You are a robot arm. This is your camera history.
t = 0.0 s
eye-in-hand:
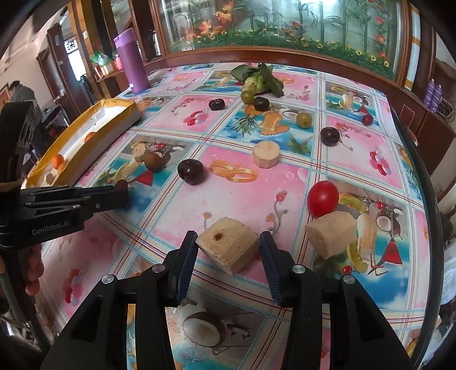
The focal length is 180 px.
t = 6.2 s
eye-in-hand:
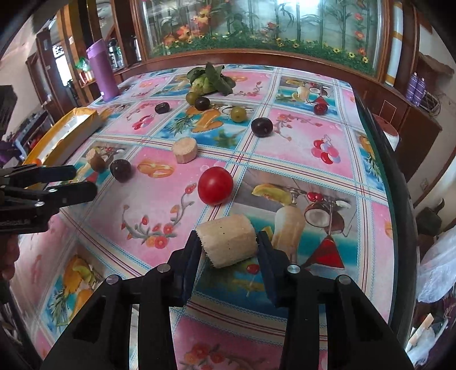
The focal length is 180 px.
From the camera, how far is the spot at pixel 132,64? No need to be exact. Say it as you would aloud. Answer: one hundred fifteen centimetres
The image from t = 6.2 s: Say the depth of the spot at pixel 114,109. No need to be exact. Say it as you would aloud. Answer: thirty-five centimetres
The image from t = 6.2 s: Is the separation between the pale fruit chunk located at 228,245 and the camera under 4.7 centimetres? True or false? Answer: false
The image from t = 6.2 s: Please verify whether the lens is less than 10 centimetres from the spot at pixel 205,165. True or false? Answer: false
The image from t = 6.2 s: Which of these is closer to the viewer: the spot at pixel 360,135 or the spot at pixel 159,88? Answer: the spot at pixel 360,135
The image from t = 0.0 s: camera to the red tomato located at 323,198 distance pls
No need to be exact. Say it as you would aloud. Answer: thirteen centimetres
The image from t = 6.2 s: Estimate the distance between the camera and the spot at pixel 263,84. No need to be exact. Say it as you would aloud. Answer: thirty-two centimetres
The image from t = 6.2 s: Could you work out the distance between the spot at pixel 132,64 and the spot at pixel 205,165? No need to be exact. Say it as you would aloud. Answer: one hundred seventy-three centimetres
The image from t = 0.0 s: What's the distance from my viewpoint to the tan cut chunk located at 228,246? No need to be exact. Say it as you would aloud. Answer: ten centimetres
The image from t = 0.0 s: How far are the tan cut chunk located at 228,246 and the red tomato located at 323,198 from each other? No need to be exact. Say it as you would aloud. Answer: nine centimetres
